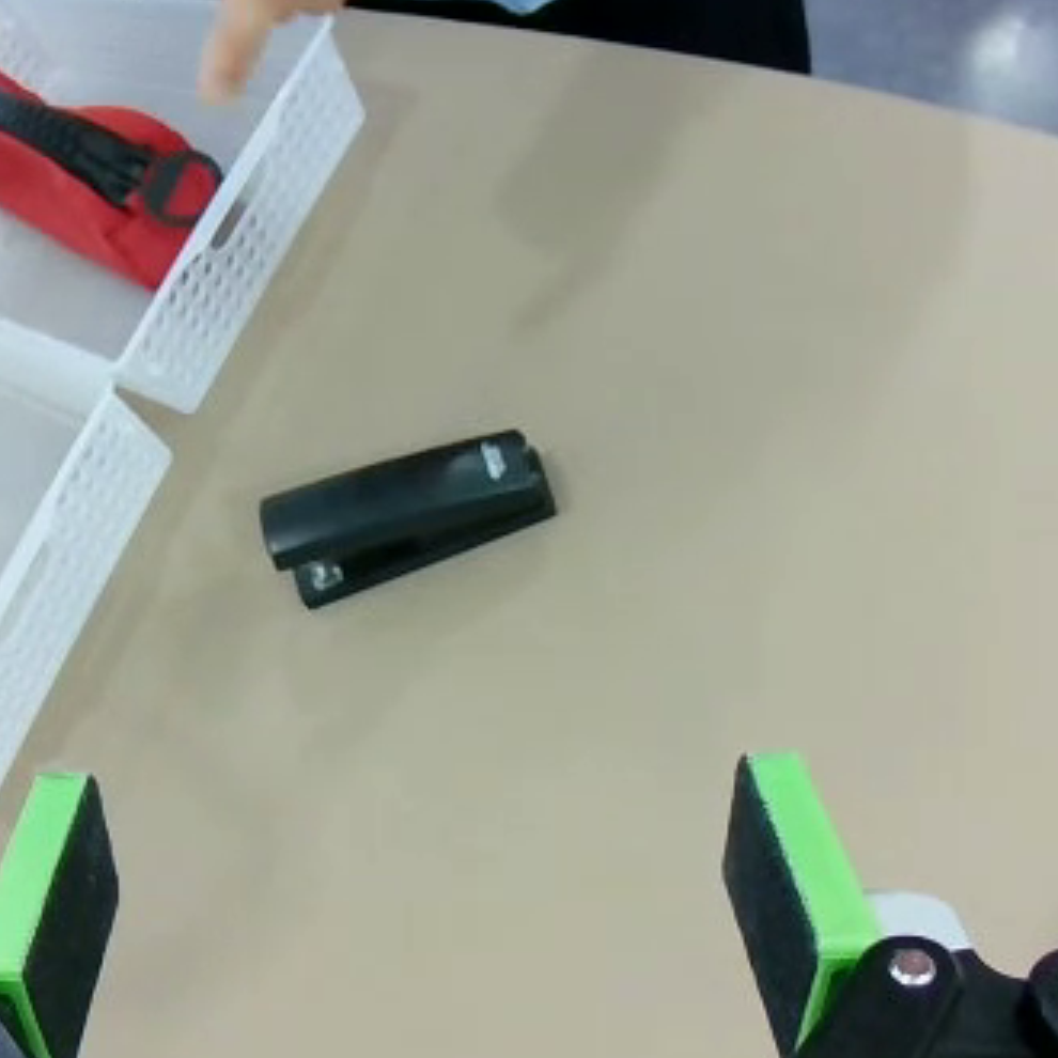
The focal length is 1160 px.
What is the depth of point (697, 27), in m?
0.71
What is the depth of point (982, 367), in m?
0.44
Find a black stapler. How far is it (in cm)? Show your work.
Position in the image: (347, 533)
Opposite edges: (274, 558), (541, 469)
Apparent size = sqrt((541 - 274)**2 + (558 - 469)**2) = 281 px
True size ~ 11.3 cm
Distance = focal length * true size / apparent size = 1160 * 11.3 / 281 = 46.6 cm
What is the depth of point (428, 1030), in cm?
42.1
